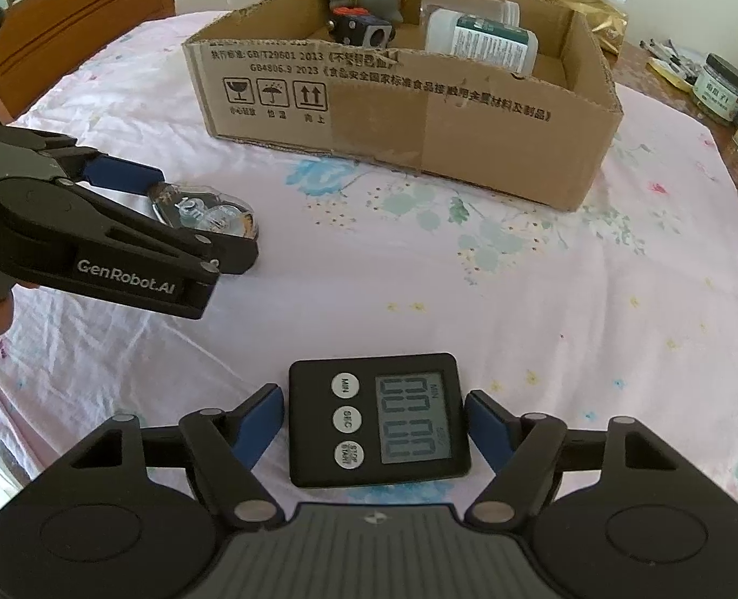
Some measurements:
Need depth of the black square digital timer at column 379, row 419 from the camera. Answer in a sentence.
The camera is separated from the black square digital timer at column 379, row 419 by 13.2 cm.
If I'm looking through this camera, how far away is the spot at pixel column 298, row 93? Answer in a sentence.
The image puts the spot at pixel column 298, row 93 at a depth of 20.0 cm.
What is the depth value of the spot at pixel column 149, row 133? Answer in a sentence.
The distance from the camera to the spot at pixel column 149, row 133 is 25.7 cm.
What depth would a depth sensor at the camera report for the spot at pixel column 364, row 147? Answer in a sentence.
The spot at pixel column 364, row 147 appears at a camera distance of 22.0 cm.
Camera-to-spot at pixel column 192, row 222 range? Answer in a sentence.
In camera coordinates, the spot at pixel column 192, row 222 has a depth of 19.1 cm.
